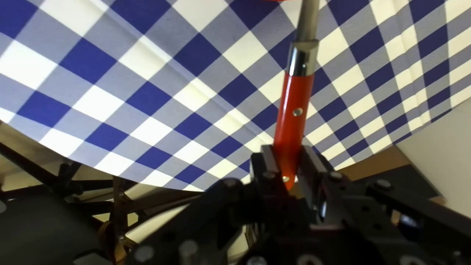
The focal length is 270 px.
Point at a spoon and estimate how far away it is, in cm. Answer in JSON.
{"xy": [297, 91], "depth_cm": 13.4}
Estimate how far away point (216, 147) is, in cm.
45.9
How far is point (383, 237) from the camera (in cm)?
8.5
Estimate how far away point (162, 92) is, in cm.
35.2
